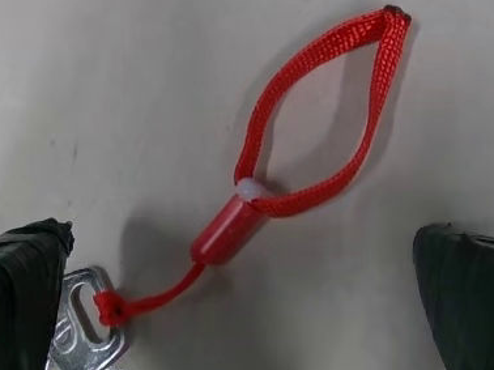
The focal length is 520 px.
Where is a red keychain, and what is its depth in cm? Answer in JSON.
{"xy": [383, 26], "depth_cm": 10.7}
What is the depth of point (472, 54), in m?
0.105
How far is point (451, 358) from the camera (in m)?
0.082
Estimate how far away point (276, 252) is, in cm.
10.7
